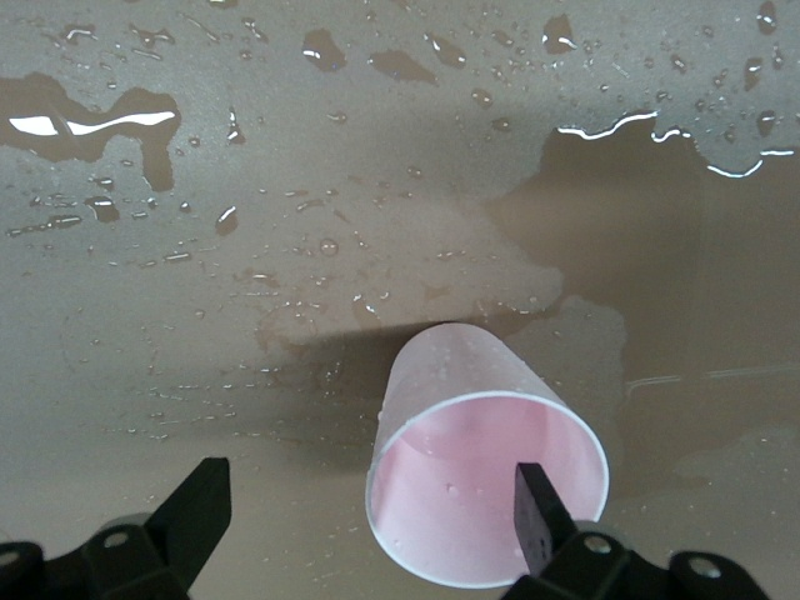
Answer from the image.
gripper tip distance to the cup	6cm
